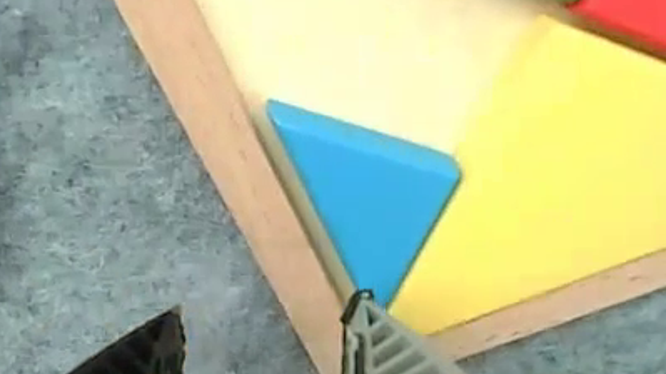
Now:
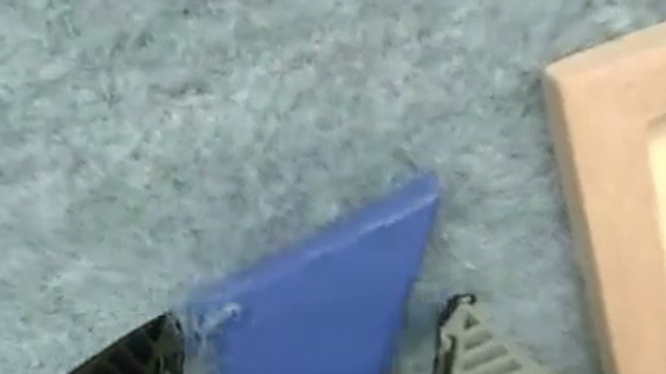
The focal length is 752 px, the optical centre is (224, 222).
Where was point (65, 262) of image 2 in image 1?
out of view
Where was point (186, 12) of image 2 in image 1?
out of view
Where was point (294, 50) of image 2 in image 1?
out of view
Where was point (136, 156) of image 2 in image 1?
out of view
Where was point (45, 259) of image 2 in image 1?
out of view
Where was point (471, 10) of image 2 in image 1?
out of view
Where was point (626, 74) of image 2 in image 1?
out of view
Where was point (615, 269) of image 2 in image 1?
out of view
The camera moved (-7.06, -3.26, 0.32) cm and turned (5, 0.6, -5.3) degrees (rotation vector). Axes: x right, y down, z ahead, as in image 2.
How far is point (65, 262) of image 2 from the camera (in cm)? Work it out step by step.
Match in image 1: out of view, so can't triangulate
Depth: about 12.3 cm
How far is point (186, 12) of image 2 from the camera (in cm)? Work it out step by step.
Match in image 1: out of view, so can't triangulate
Depth: about 10.6 cm
